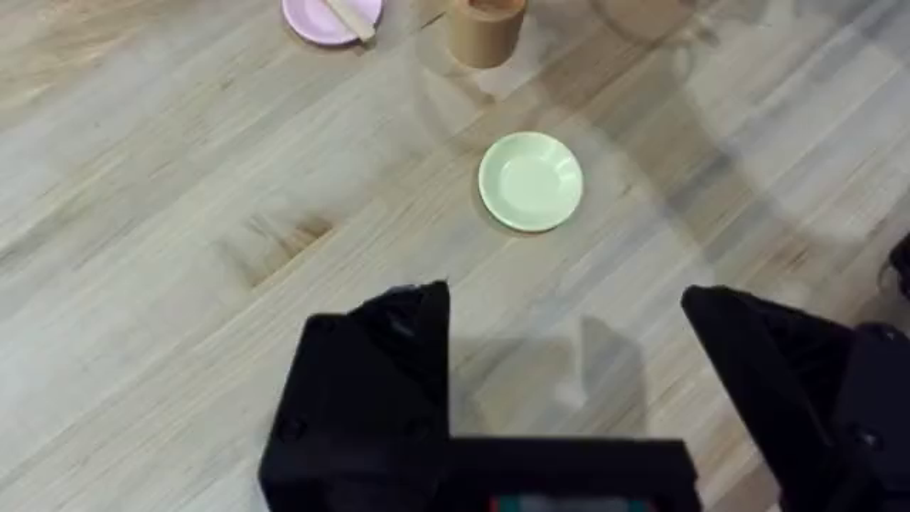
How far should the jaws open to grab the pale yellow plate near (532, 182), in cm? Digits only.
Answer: 7.8
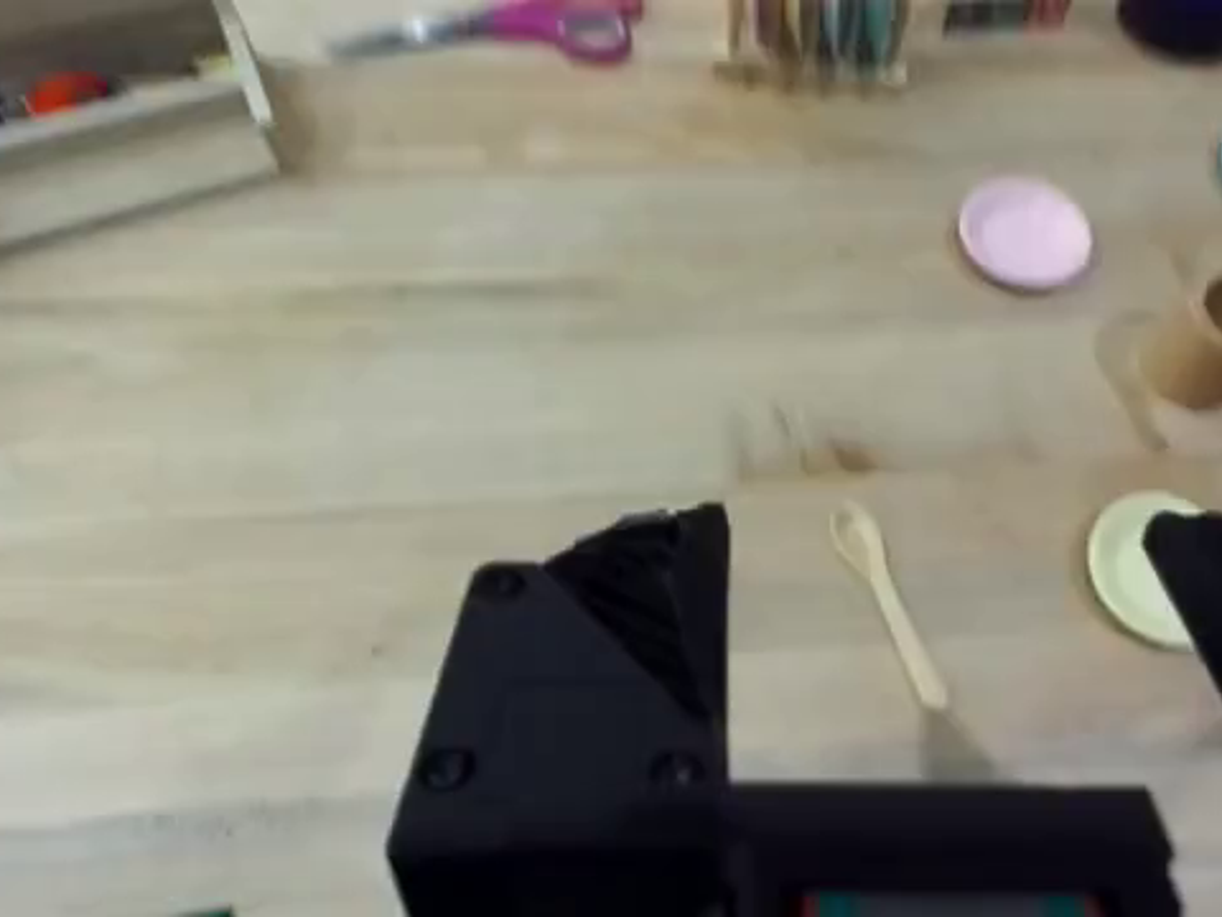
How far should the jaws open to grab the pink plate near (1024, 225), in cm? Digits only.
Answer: 7.9
